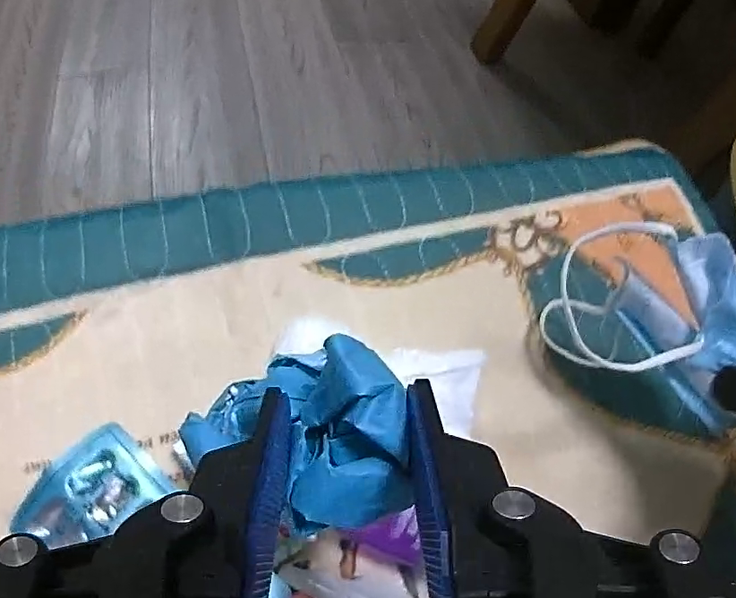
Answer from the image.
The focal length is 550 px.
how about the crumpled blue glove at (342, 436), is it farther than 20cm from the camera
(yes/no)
no
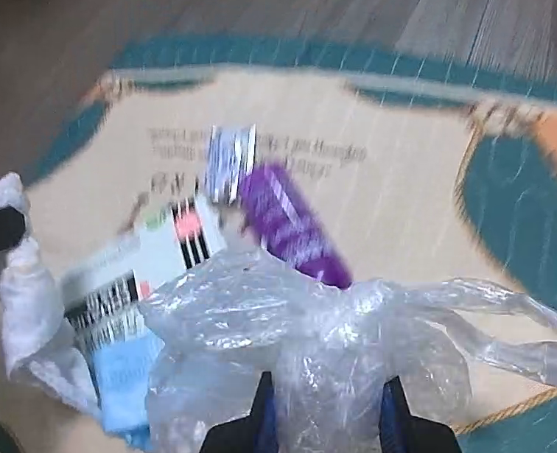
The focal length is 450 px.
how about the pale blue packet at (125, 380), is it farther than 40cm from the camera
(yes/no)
no
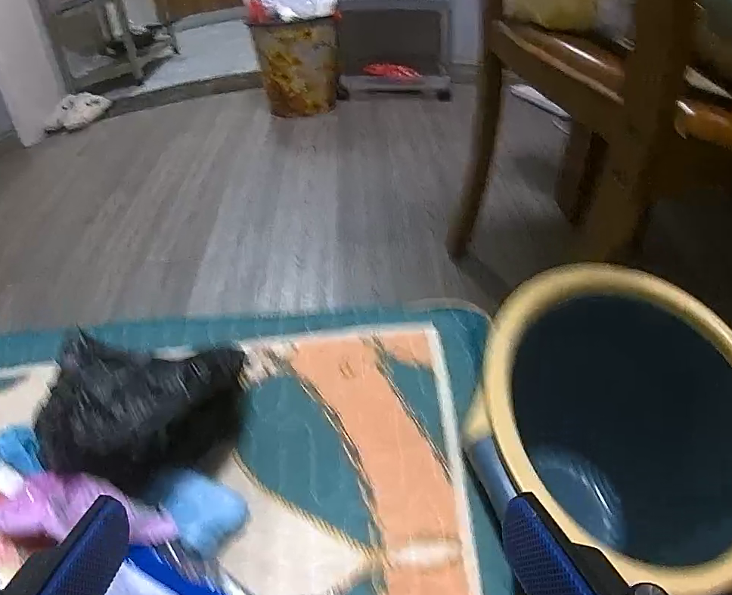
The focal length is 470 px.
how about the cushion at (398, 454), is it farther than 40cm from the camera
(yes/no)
no
